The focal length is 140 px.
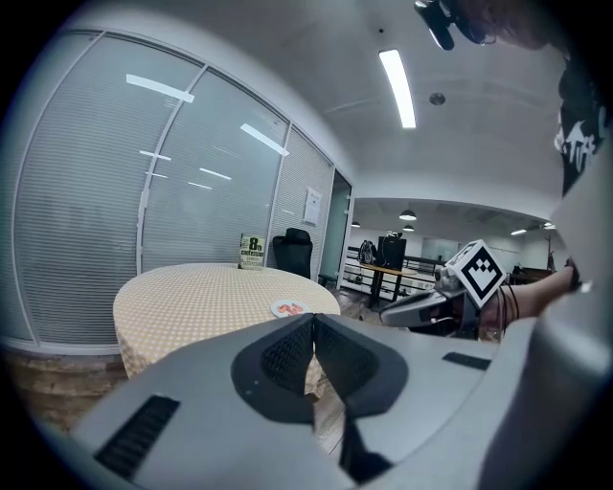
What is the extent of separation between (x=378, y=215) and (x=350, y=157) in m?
1.851

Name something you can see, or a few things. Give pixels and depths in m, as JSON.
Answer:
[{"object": "plate", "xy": [290, 309], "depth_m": 0.518}]

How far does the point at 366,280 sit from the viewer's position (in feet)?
11.077

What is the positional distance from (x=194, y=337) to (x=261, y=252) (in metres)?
0.766

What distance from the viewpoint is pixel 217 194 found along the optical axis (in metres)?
1.019

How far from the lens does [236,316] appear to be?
41.4 cm

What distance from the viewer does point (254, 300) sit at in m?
0.548

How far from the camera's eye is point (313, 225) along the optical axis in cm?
209.7

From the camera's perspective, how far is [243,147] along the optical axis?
1100mm

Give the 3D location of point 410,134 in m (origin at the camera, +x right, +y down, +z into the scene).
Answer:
(1.983, -2.138, 2.044)

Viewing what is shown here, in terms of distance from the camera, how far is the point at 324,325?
0.304ft

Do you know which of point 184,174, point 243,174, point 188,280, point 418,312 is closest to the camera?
point 418,312

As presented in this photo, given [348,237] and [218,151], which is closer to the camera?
[218,151]

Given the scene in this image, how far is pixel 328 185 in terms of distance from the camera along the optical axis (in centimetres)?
226.2

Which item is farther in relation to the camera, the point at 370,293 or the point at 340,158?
the point at 370,293

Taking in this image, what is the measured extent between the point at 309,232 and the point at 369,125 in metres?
2.380

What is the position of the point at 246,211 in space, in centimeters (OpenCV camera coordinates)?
(-56.2, -30.0, 125.4)

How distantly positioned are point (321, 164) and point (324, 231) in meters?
1.059
